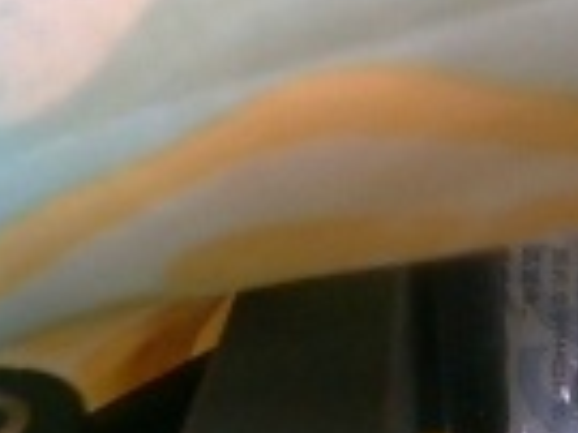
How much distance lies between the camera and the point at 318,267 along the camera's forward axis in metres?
0.081

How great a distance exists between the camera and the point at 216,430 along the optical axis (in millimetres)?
63

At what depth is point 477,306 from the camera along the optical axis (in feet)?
0.271

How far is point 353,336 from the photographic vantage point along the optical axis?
0.236ft

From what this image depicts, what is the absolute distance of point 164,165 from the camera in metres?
0.078

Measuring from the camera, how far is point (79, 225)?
0.261 feet

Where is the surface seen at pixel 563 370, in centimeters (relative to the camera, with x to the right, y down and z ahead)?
(2.8, 1.6, 9.1)

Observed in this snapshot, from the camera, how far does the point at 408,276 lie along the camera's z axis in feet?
0.266

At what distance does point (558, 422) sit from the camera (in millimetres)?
92

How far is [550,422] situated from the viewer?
3.62 inches
